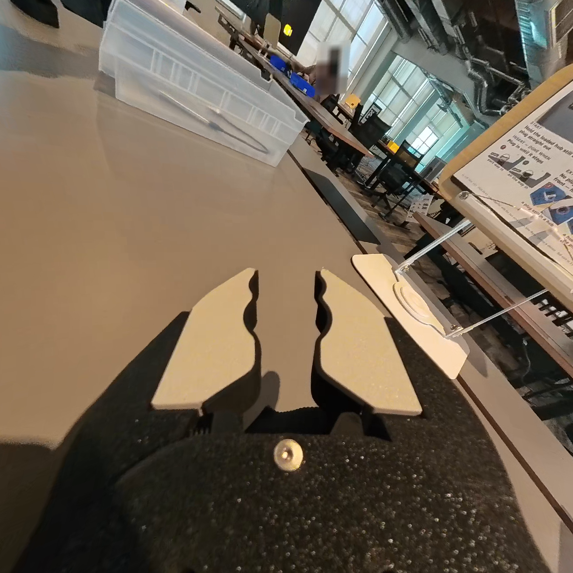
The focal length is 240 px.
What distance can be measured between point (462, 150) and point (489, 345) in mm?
3342

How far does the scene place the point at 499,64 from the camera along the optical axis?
15.488ft

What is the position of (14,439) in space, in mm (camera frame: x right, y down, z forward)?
(-116, 65, 102)

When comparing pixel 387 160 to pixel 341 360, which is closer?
pixel 341 360

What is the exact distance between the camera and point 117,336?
0.485 ft

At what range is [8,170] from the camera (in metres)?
0.18

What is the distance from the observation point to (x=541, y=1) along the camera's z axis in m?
2.55

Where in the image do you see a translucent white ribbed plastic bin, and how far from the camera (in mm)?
(198,86), 339 mm

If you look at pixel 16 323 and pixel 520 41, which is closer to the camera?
pixel 16 323

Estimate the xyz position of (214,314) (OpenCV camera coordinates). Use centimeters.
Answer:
(-2.8, 1.1, 9.3)

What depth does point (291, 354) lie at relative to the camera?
210mm

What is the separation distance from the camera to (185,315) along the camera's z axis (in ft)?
0.30

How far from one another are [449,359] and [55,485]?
1.376ft

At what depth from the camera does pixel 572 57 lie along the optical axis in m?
3.67

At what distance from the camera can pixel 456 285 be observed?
5.064 feet

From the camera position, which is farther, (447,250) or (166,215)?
(447,250)

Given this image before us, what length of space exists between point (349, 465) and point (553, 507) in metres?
0.43

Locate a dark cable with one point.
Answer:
[242, 139]

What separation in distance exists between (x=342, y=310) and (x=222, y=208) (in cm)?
24.7
